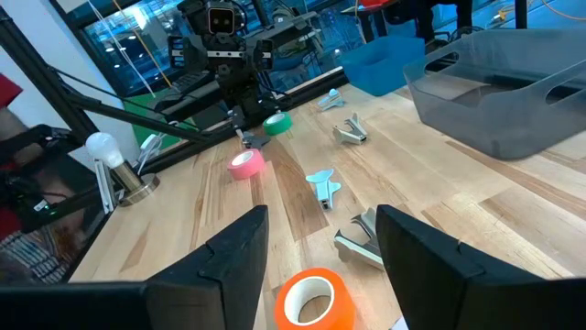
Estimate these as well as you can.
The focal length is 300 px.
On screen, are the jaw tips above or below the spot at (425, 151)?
Below

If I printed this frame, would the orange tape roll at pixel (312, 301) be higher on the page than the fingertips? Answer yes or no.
No

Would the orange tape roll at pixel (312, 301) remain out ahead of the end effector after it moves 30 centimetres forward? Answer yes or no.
No

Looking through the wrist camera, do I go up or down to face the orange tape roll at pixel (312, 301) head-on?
Down

